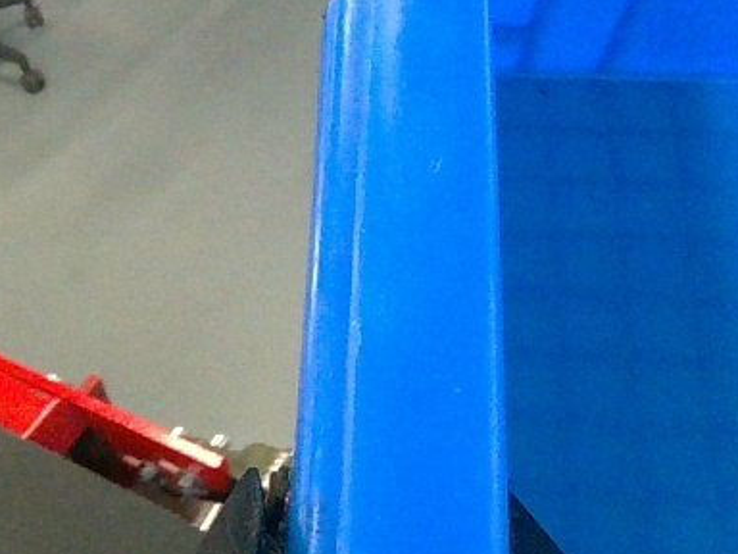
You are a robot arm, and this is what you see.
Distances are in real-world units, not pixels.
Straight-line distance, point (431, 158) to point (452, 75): 1.2 centimetres.
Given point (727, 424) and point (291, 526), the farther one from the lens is point (727, 424).
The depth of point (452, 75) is 9.3 centimetres.
